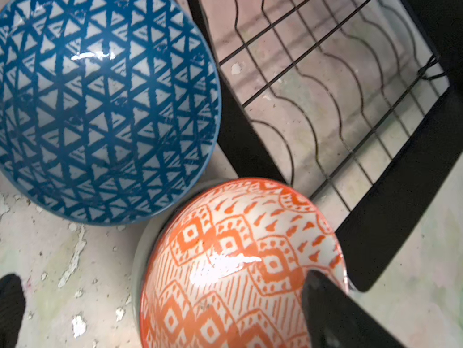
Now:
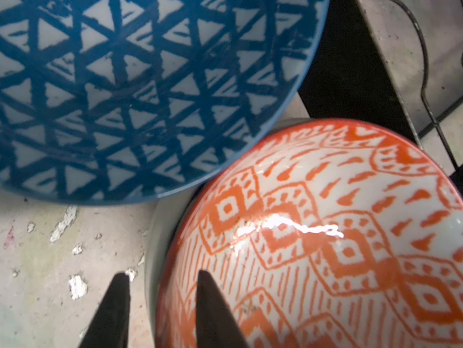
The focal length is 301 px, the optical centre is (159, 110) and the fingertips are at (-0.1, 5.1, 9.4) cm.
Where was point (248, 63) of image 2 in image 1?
[185, 147]
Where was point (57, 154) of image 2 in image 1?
[83, 202]
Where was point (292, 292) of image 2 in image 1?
[235, 294]
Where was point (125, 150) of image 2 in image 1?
[118, 199]
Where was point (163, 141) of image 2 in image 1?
[140, 193]
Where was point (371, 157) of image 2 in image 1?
[279, 200]
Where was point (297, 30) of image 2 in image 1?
[207, 129]
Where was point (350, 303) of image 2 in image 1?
[274, 301]
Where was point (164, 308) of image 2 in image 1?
[144, 303]
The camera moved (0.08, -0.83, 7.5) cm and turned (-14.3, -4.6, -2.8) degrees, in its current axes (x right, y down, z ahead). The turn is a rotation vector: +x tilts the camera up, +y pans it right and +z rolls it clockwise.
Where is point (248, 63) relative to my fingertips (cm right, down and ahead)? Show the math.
Match in image 1: (185, 147)
Lens distortion: small
With the camera's turn undone = (185, 147) rotated by (14.3, 4.6, 2.8) degrees = (210, 73)
Disparity in x = 210 - 248 = -38 px
Pixels from centre = 210 - 159 = 51 px
Depth = (focal length * move right - pixels from centre * move ahead) / disparity = (301 * 0.08 - 51 * 7.5) / (-38) = (24.08 - 382.5) / (-38) = -358.42 / (-38) = 9.4 cm
Right of the camera = (x - centre x) * depth / focal length = (248 - 159) * 9.4 / 301 = 2.8 cm
Down from the camera = (y - centre y) * depth / focal length = (63 - 110) * 9.4 / 301 = -1.5 cm
From the fingertips = (right, down, depth) - fingertips = (2.8, -1.5, 9.4) - (-0.1, 5.1, 9.4) = (2.9, -6.6, 0.0) cm
Would closing now pinch that exact spot? no
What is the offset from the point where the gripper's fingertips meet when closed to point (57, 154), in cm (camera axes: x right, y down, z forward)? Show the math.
Match in image 1: (83, 202)
Lens distortion: small
With the camera's turn undone = (83, 202) rotated by (14.3, 4.6, 2.8) degrees = (109, 120)
Disparity in x = 109 - 57 = 52 px
Pixels from centre = 109 - 159 = -50 px
Depth = (focal length * move right - pixels from centre * move ahead) / disparity = (301 * 0.08 - (-50) * 7.5) / 52 = (24.08 - (-375)) / 52 = 399.08 / 52 = 7.7 cm
Right of the camera = (x - centre x) * depth / focal length = (57 - 159) * 7.7 / 301 = -2.6 cm
Down from the camera = (y - centre y) * depth / focal length = (154 - 110) * 7.7 / 301 = 1.1 cm
From the fingertips = (right, down, depth) - fingertips = (-2.6, 1.1, 7.7) - (-0.1, 5.1, 9.4) = (-2.5, -4.0, -1.7) cm
Would closing now pinch that exact spot? no
